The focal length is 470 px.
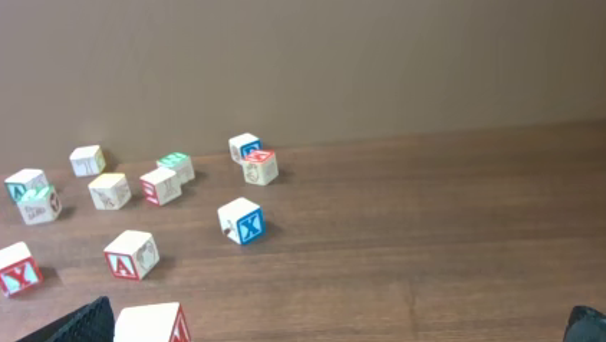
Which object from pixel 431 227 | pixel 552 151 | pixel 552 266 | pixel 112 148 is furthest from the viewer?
pixel 112 148

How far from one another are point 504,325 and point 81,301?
341 mm

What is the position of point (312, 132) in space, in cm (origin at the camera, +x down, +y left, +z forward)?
(-5.2, -1.4, 63.9)

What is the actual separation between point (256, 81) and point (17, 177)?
30.9 centimetres

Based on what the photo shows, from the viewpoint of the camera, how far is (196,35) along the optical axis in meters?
0.583

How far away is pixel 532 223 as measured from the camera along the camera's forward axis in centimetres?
42.3

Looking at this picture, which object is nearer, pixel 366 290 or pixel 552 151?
pixel 366 290

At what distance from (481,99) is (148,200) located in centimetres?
44.0

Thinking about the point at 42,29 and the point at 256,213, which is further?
the point at 42,29

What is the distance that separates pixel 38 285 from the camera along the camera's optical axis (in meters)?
0.437

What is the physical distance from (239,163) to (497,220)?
32.6cm

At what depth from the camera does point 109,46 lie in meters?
0.595

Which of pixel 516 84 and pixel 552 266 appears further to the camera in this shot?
pixel 516 84

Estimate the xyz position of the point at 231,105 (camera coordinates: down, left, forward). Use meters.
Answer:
(-0.087, 0.092, 0.624)

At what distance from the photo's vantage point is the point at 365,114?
623 mm

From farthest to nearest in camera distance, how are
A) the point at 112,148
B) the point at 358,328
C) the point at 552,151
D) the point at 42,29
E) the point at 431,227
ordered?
the point at 112,148 > the point at 42,29 > the point at 552,151 > the point at 431,227 > the point at 358,328

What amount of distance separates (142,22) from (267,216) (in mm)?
292

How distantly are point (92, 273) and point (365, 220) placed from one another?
10.17 inches

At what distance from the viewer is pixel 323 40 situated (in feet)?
1.902

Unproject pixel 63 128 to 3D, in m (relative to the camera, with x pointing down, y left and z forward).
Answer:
(-0.058, 0.320, 0.649)

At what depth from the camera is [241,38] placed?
0.582m

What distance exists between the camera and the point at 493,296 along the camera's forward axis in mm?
349

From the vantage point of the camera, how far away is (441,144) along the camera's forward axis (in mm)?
595
